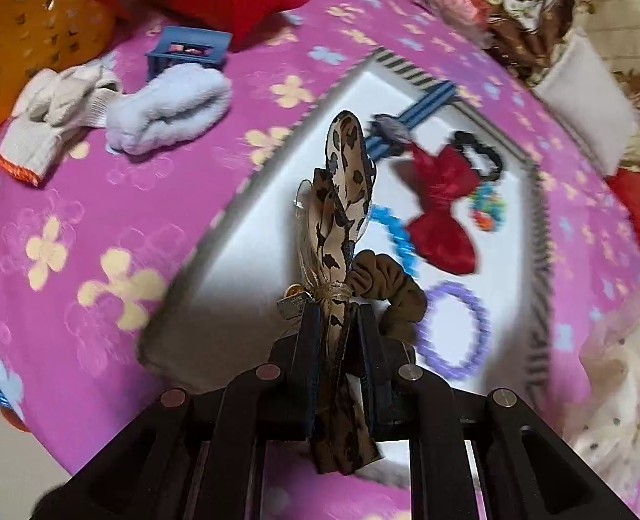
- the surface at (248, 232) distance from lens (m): 0.176
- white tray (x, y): (260, 234)
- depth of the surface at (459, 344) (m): 0.195
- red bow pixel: (440, 209)
